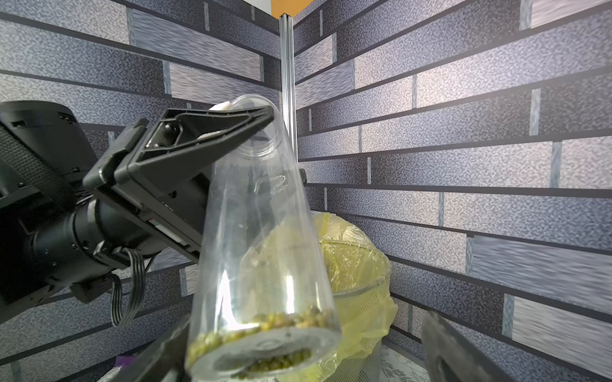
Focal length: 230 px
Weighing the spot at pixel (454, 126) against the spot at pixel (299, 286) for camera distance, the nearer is the spot at pixel (299, 286).
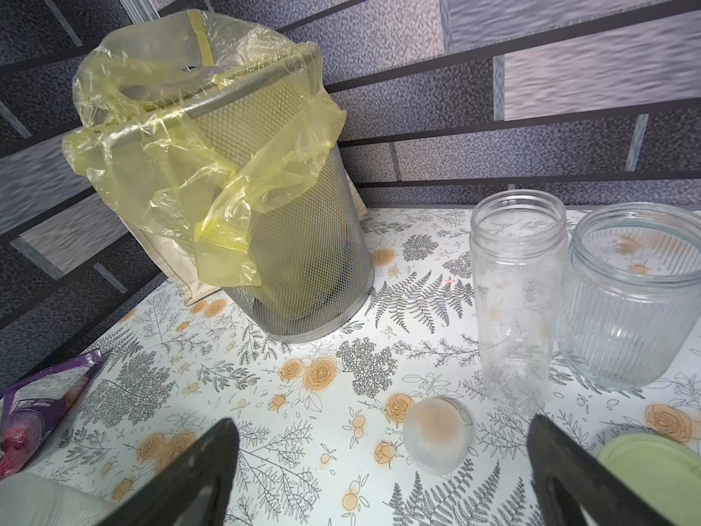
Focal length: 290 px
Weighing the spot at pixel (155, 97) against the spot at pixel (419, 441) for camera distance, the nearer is the spot at pixel (419, 441).
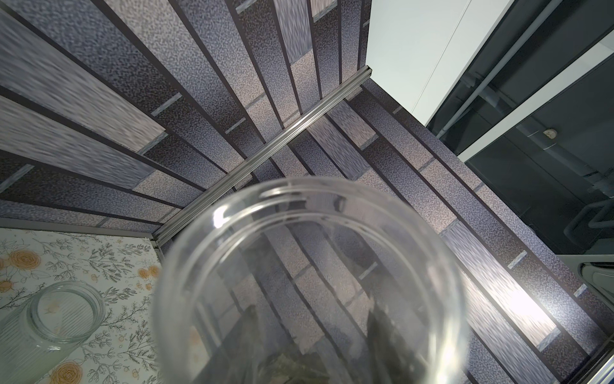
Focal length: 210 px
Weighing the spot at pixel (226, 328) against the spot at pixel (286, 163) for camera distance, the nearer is the spot at pixel (226, 328).
